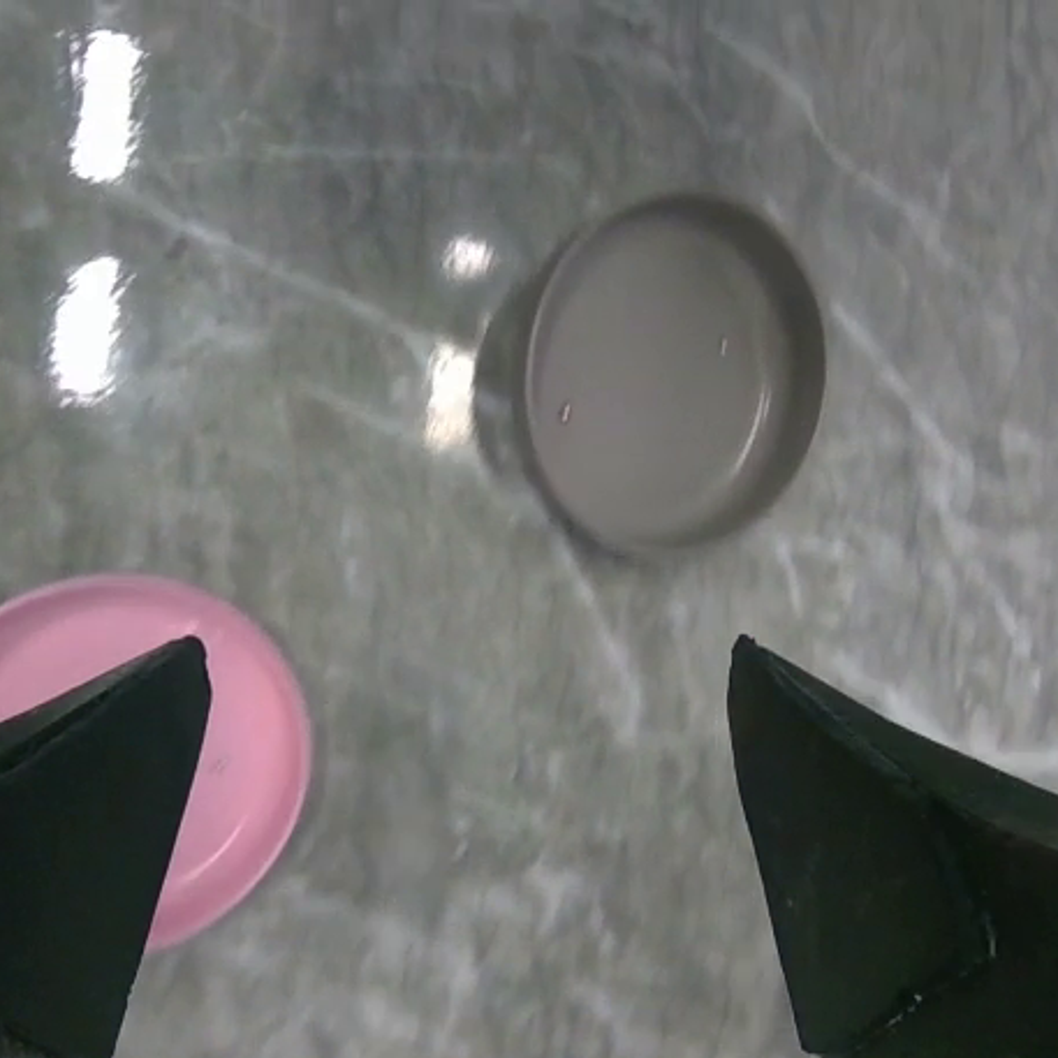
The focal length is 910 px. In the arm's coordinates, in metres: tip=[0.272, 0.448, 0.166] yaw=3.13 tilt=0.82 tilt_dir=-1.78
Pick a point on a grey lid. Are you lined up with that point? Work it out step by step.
Grey lid: at (674, 346)
Going straight down, the gripper lands at: (388, 571)
Offset right in the picture: about 0.095 m
Offset up in the picture: about 0.074 m
Picture right, in the arm's axes = (cos(yaw), sin(yaw)) = (cos(3.13), sin(3.13)) = (-1.000, 0.012)
Picture up, in the arm's axes = (-sin(yaw), cos(yaw)) = (-0.012, -1.000)
Move = offset right * picture right + offset up * picture up = 0.095 * (-1.000, 0.012) + 0.074 * (-0.012, -1.000) = (-0.096, -0.073) m
Goal = tip + move = (0.272, 0.448) + (-0.096, -0.073) = (0.176, 0.375) m
Distance to move = sqrt((-0.096)^2 + (-0.073)^2) = 0.121 m
Lined up (within 0.02 m)? 0.121 >= 0.02, so no
